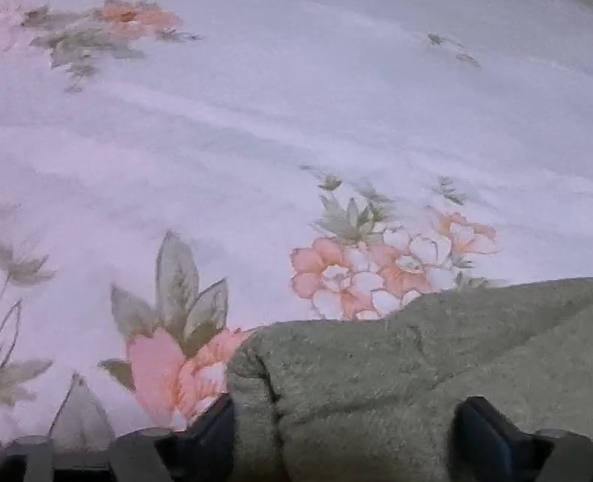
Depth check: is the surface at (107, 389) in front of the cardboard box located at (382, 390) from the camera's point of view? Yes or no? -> There isn't a cardboard box in this view.
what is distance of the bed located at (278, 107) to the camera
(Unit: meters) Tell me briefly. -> Somewhere near 0.271 m.
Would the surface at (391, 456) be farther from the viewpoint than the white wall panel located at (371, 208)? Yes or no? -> I'd need a view that shows the white wall panel, and this one doesn't.
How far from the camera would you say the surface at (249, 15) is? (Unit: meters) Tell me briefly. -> Roughly 0.371 m from the viewpoint.
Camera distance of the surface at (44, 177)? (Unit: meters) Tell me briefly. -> I'd say 0.194 m.
